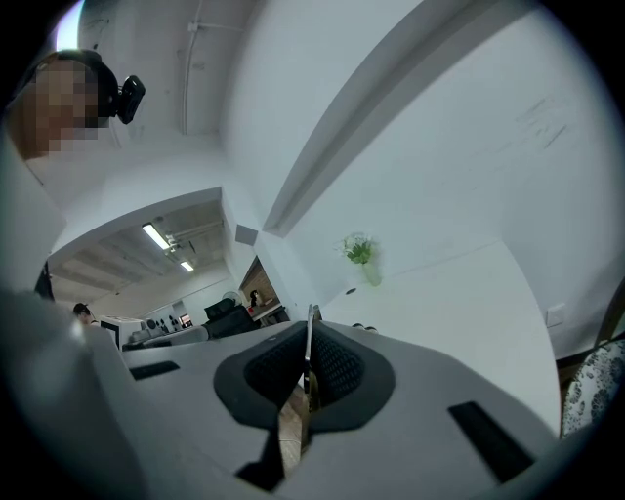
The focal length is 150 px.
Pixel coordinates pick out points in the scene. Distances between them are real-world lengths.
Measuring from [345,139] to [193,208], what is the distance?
3.983 metres

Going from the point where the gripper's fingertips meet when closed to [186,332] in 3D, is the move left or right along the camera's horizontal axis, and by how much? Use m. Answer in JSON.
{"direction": "left", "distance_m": 0.174}

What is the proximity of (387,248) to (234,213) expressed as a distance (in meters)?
1.356

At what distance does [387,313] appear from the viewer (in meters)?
0.436

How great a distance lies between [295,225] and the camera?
1226 mm

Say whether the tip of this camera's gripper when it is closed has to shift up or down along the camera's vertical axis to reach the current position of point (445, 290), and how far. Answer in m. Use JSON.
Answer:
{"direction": "down", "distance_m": 0.072}

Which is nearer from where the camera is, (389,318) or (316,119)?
(389,318)

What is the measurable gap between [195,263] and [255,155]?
21.097 ft

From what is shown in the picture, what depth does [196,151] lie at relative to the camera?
140.4 cm

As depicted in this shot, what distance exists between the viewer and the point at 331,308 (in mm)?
750

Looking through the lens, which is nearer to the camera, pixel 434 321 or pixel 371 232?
pixel 434 321

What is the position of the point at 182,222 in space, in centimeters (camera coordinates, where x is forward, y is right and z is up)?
(318.1, -347.3, 71.2)

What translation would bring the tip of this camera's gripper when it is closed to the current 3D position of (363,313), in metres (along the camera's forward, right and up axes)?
(0.418, 0.207, -0.199)

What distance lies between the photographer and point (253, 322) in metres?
1.640

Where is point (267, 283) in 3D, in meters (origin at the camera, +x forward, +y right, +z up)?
(2.813, -0.883, -0.694)

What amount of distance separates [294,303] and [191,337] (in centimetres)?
120.5

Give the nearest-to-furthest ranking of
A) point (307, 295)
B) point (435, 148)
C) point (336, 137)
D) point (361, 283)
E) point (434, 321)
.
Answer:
point (434, 321), point (435, 148), point (336, 137), point (361, 283), point (307, 295)

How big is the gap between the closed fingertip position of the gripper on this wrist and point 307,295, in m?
1.327

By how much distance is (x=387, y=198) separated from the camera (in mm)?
589

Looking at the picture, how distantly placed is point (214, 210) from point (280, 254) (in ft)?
10.941

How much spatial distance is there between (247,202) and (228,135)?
36.38 inches

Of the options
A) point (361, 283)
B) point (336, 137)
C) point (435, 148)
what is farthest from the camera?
point (361, 283)

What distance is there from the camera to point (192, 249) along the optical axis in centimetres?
421.0

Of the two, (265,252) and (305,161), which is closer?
(305,161)

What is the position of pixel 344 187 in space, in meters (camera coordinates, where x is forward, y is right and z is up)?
(0.739, 0.172, 0.322)

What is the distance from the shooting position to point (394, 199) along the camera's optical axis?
0.569 metres

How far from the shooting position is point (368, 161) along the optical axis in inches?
23.07
